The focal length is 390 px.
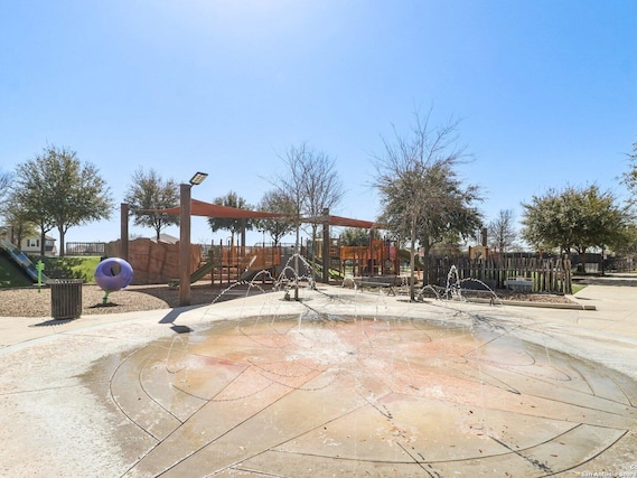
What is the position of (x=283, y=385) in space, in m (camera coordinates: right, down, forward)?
(-0.40, 1.70, 4.58)

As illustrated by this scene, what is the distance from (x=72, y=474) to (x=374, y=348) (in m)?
4.46

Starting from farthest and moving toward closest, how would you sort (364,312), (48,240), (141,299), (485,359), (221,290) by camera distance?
(48,240)
(221,290)
(141,299)
(364,312)
(485,359)

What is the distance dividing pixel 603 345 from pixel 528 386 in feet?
10.7

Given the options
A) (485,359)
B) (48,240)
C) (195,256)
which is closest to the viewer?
(485,359)

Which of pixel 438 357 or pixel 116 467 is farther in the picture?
pixel 438 357

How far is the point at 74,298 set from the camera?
9.27 meters

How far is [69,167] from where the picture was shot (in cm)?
2532

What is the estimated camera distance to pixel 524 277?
1603 centimetres

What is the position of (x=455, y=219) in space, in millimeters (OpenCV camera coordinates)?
(7971, -1104, 22987)

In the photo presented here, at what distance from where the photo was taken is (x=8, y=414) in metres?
3.72

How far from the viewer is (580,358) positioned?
5.93 meters

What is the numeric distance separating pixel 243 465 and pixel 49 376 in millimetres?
3413

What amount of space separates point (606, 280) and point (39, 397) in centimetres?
2887

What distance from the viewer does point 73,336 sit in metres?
7.19

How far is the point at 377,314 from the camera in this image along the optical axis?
10.1 m

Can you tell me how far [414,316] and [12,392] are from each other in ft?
25.9

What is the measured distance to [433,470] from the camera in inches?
111

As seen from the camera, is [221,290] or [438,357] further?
[221,290]

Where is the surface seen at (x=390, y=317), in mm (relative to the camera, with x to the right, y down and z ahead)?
(1758, 1923, 9661)

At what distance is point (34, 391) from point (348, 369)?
3.63m

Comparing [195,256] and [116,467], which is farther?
[195,256]

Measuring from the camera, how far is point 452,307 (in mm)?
11352
